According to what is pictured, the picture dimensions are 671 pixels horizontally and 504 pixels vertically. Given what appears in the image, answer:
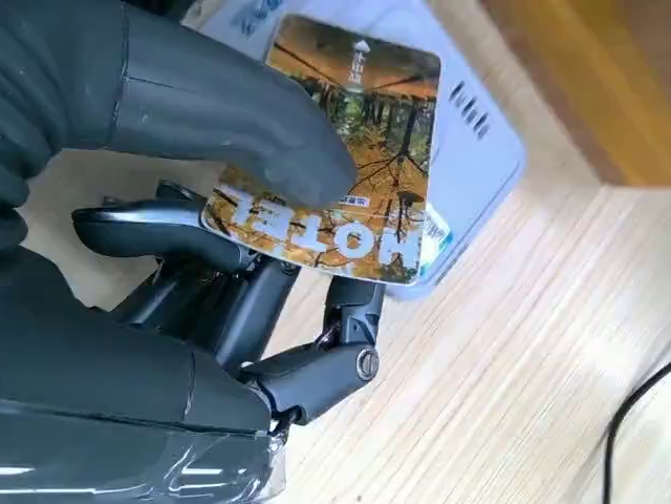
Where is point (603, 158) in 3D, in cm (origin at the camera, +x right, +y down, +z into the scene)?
(13.8, -4.8, 23.1)

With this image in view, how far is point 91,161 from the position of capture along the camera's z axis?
0.17m

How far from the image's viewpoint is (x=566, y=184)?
24.3 centimetres

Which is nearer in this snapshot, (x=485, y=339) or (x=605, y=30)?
(x=605, y=30)

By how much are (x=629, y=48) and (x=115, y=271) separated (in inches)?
8.63

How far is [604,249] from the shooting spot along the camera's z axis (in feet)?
0.86

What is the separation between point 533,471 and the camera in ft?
0.88

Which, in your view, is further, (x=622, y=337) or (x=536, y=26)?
(x=622, y=337)

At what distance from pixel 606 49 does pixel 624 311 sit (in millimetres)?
167

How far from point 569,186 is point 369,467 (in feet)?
0.59

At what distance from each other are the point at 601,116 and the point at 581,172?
0.04m

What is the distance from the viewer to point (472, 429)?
0.24 meters

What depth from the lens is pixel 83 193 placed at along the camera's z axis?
0.17 meters

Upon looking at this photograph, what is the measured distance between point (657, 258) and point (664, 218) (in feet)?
0.08

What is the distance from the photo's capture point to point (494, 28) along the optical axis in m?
0.21

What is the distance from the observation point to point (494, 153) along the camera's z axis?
188 millimetres

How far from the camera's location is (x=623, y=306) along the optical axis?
0.902ft

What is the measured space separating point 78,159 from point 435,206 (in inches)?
5.43

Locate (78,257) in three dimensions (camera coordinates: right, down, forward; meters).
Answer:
(-0.101, 0.002, 0.178)

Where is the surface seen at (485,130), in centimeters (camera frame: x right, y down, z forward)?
(6.1, -4.9, 18.5)
